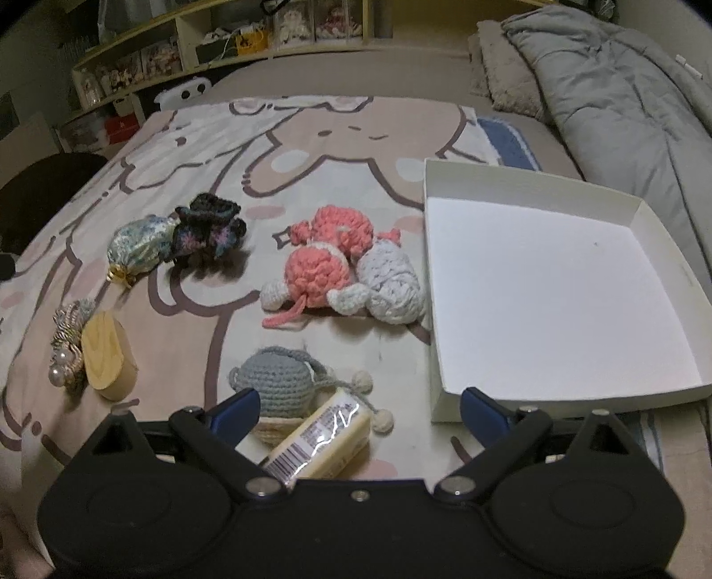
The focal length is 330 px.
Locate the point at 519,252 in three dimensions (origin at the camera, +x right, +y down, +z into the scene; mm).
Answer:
(158, -58, 307)

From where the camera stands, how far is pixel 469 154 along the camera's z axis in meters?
0.412

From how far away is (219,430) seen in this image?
0.096 metres

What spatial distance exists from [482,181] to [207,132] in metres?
0.490

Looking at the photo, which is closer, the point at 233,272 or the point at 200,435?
the point at 200,435

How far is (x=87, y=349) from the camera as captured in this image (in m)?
0.215

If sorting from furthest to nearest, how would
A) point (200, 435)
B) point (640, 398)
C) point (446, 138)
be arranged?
point (446, 138)
point (640, 398)
point (200, 435)

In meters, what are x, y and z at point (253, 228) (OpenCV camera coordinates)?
(-0.118, -0.087, 0.336)

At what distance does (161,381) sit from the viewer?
22.5 centimetres

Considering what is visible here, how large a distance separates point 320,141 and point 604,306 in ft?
1.418

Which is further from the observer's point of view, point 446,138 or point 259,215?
point 446,138

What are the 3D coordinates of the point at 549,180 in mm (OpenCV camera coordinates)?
(219, -152, 324)

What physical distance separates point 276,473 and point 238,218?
0.727ft

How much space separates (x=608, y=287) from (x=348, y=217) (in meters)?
0.276

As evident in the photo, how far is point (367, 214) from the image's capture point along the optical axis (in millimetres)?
351

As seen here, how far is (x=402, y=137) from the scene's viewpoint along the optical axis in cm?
45.5

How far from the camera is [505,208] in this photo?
0.350m

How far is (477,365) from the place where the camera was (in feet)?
0.773

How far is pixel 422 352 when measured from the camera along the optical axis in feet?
0.814

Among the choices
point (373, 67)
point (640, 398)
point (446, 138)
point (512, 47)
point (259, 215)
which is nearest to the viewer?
point (640, 398)

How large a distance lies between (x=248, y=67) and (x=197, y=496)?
3.898ft

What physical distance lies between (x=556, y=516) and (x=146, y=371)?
0.284m

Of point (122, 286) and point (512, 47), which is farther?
point (512, 47)
